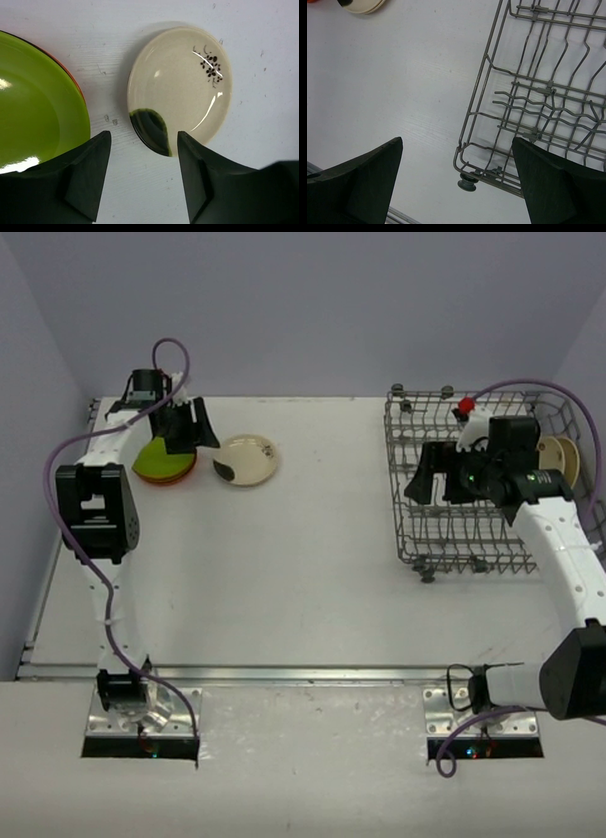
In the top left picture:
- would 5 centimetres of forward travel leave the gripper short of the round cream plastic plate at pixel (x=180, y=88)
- Yes.
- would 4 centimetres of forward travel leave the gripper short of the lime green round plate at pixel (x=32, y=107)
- No.
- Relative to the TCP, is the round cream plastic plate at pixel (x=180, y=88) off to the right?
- Yes.
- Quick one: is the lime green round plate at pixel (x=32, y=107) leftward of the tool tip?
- Yes.
